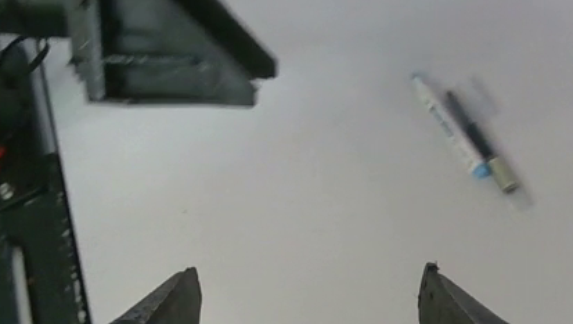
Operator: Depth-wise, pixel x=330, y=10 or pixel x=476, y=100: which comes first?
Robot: pixel x=476, y=100
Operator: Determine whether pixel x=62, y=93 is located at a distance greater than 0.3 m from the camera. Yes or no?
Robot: yes
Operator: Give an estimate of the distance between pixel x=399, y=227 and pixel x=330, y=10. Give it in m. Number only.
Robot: 0.232
